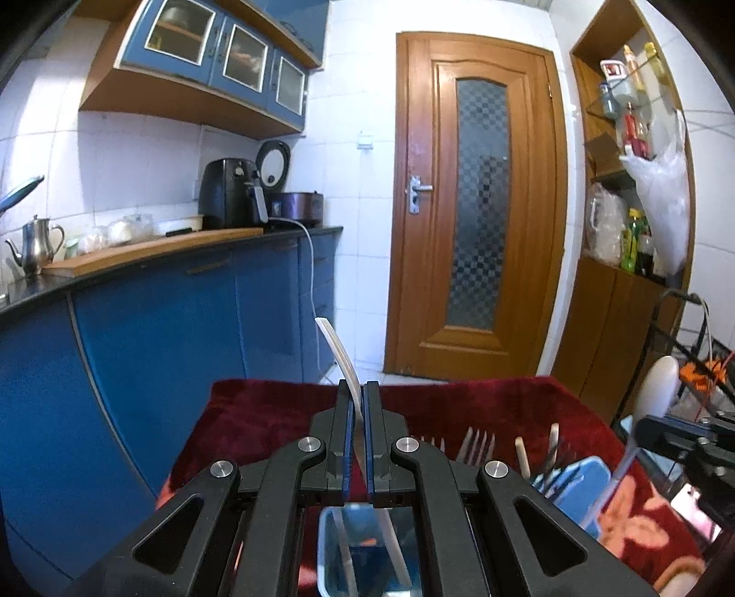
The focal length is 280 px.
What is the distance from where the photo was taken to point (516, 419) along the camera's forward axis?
0.336m

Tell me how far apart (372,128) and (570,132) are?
1.021 metres

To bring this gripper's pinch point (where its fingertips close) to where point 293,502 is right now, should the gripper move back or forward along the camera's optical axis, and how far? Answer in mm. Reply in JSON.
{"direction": "back", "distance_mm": 74}

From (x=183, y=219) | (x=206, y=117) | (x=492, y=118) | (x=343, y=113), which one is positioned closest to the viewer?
(x=183, y=219)

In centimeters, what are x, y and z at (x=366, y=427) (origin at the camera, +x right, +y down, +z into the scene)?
(0.2, 3.8, 9.1)

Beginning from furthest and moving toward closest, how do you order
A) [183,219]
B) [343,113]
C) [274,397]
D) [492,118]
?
[343,113]
[492,118]
[183,219]
[274,397]

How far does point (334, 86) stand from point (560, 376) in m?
1.841

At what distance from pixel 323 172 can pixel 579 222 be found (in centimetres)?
130.4

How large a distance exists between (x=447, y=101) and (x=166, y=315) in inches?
55.57

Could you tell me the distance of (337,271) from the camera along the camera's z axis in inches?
58.26

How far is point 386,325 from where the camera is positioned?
150.3cm

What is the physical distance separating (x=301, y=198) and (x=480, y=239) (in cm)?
84.2

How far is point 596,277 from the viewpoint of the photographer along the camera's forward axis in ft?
2.722

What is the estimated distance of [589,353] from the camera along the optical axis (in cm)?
83.1

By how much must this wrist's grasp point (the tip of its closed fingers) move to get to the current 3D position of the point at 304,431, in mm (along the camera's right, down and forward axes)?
(-68, 107, 189)

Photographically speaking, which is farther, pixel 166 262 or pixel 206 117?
pixel 206 117

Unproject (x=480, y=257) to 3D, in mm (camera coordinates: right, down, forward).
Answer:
(567, -271, 1249)

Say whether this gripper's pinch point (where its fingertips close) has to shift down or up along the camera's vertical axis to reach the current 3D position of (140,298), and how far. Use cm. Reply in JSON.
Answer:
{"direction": "up", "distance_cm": 6.7}

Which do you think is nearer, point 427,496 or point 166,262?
point 427,496

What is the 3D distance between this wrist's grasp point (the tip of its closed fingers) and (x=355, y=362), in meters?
1.514

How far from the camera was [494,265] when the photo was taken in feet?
4.077

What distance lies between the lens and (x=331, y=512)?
4.72 inches

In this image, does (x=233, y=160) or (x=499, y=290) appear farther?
(x=499, y=290)

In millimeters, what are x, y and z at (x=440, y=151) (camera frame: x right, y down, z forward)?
(366, -755, 1127)

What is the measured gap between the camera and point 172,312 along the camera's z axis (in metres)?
0.524

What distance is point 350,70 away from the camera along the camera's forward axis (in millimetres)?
1093

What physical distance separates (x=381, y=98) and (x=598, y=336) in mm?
1440
